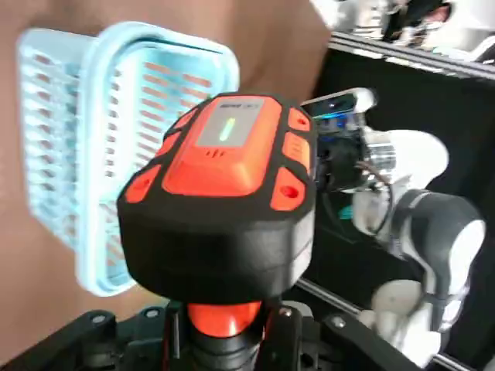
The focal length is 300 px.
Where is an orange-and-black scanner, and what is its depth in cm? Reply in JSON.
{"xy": [217, 214], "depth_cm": 8.1}
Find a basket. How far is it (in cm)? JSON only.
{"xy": [102, 97], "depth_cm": 25.8}
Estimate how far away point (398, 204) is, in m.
0.403
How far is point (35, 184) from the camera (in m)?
0.395
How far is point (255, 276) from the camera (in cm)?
8.2
